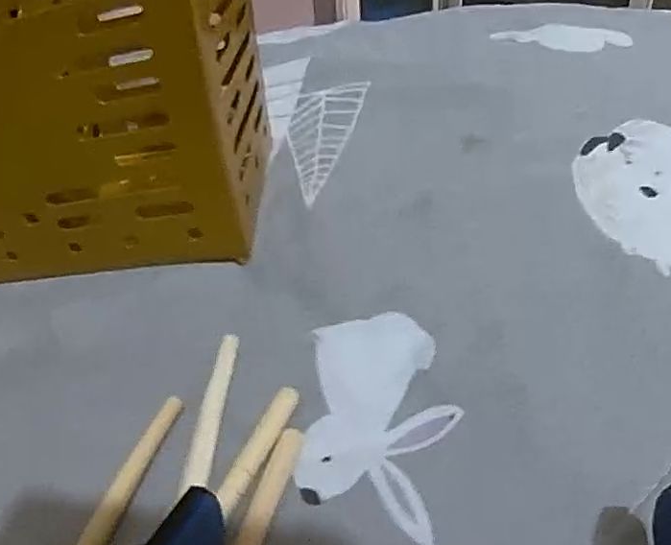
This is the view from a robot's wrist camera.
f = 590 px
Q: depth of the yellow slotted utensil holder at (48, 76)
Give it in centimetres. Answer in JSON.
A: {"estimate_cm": 14.8}
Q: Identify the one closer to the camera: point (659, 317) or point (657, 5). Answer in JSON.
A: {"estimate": "point (659, 317)"}
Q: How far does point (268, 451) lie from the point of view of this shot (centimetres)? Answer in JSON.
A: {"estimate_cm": 13.7}
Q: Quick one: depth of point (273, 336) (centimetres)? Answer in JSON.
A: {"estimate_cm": 16.5}
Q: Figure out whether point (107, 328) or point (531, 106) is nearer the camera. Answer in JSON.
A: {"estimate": "point (107, 328)"}
